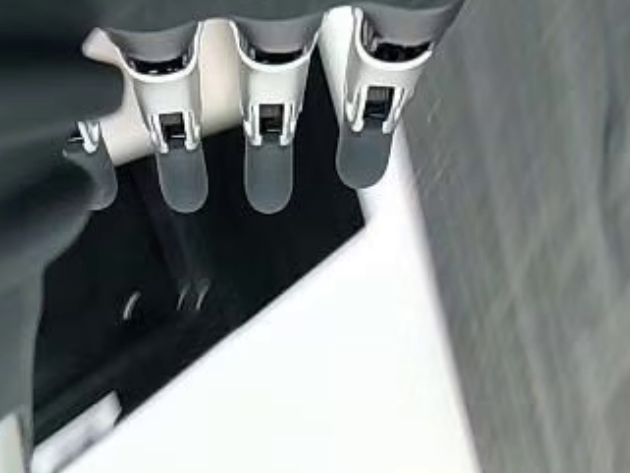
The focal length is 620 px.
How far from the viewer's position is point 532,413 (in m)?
0.80

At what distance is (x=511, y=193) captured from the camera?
713 millimetres

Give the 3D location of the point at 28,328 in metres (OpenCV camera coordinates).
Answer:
(-0.039, 0.012, 0.080)

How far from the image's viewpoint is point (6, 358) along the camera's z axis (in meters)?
0.08

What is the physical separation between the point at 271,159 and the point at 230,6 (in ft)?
0.29

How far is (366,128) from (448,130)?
1.970ft

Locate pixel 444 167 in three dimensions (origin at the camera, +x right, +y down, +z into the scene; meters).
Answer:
(0.146, -0.078, 0.744)

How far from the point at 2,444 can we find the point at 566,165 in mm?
664

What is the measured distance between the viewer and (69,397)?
30.8 centimetres

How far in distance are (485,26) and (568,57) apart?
8.6 centimetres

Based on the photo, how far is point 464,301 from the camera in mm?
789

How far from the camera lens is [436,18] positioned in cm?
11.2

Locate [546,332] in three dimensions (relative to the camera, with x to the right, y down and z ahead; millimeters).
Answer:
(263, 112, 748)

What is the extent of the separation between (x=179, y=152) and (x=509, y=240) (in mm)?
622

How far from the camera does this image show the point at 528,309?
75.1 centimetres

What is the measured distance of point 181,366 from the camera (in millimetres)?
364

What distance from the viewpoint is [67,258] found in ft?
1.00
